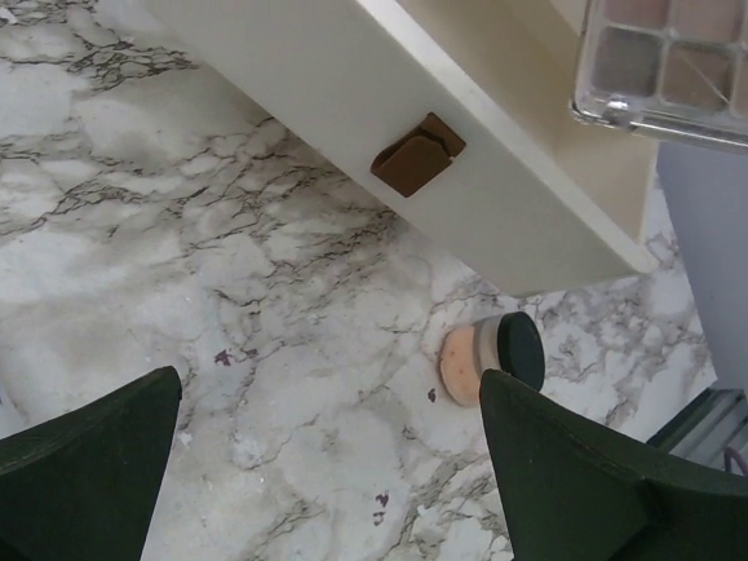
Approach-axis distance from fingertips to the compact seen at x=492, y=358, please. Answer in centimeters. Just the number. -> 12.3
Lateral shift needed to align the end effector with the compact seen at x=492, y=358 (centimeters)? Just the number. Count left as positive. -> -10.5
